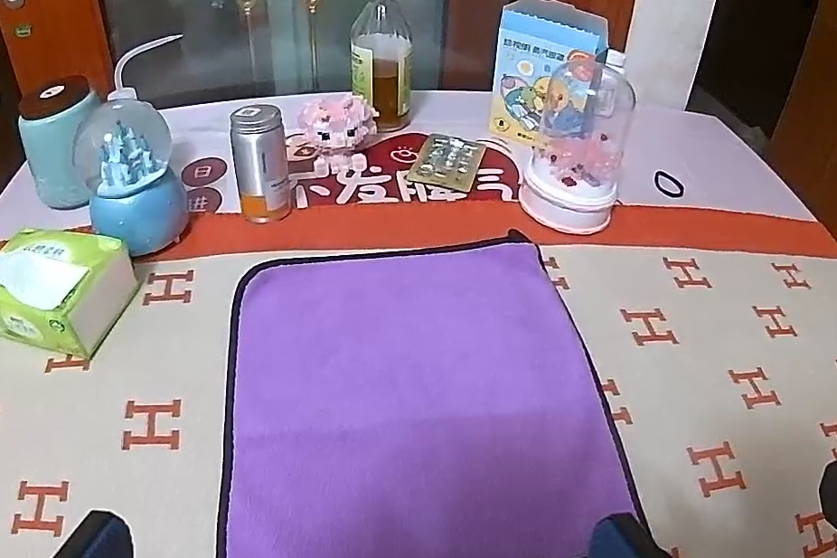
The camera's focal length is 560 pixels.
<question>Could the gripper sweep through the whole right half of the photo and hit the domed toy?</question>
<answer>Yes.</answer>
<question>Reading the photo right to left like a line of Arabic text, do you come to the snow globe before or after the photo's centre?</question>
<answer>After.</answer>
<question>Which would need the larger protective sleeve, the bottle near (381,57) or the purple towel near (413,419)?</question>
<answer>The purple towel.</answer>
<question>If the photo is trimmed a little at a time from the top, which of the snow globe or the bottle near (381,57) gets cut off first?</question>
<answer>The bottle.</answer>
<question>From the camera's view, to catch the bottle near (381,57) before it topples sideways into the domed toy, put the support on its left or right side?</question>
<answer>Right.</answer>
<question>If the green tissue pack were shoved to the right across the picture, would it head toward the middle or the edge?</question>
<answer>The middle.</answer>
